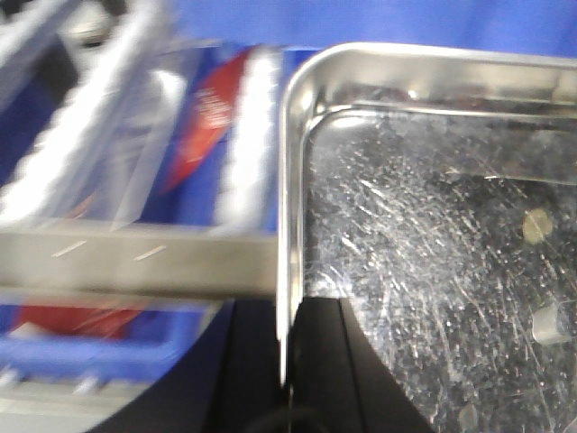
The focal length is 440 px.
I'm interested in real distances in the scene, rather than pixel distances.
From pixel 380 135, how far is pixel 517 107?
74 mm

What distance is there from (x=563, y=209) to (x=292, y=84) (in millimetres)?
144

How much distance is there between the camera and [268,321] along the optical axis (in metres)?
0.100

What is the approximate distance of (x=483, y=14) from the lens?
0.406 m

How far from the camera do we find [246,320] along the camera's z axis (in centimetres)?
9.9

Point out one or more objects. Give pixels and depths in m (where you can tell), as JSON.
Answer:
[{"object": "silver tray", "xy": [433, 226], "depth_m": 0.201}, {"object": "broad steel rail", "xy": [136, 262]}]

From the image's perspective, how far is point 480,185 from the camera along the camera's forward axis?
21.5 cm

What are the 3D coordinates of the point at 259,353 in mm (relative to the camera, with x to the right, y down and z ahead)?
(-4, 32, 89)

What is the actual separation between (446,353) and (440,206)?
6.4 cm

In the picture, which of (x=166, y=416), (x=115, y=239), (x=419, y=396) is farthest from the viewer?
(x=115, y=239)

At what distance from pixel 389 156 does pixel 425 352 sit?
0.090 meters

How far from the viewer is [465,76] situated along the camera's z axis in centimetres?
22.3

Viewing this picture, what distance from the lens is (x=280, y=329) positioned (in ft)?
0.326

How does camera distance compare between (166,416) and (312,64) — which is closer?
(166,416)

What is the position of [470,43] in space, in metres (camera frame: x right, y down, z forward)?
(0.183, -0.145, 0.430)

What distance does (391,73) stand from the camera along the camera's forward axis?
0.224 m

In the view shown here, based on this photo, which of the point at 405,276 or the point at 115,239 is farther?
the point at 115,239

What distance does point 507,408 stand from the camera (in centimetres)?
17.3
